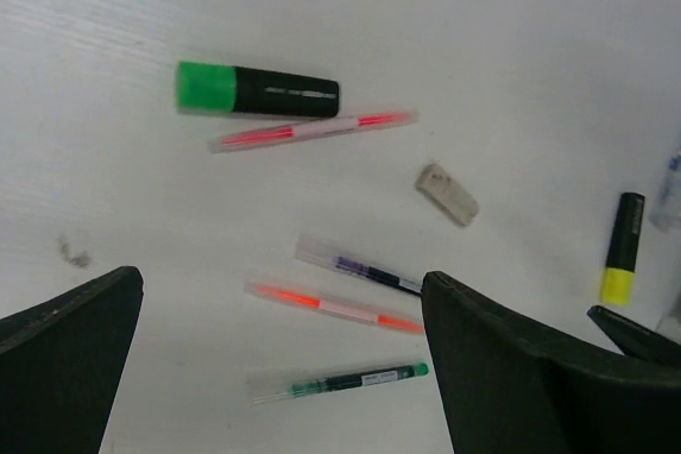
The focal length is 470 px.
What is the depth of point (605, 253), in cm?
42.7
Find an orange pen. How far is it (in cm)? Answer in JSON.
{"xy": [328, 306], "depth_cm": 32.0}
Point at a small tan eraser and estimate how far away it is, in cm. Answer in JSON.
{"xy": [436, 182], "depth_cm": 33.9}
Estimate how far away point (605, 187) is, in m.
0.421
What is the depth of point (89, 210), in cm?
26.5
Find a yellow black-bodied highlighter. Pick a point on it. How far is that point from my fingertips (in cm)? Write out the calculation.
Where the fingertips would meet: at (278, 277), depth ≈ 14.9 cm
Yellow black-bodied highlighter: at (626, 229), depth ≈ 42.0 cm
Forward = object depth - fingertip depth = 42.0 - 14.9 = 27.1 cm
Right of the fingertips ≈ 30.8 cm
Down from the fingertips ≈ -1.2 cm
Straight-line distance = sqrt(forward^2 + right^2 + down^2) = sqrt(27.1^2 + 30.8^2 + (-1.2)^2) = 41.0 cm
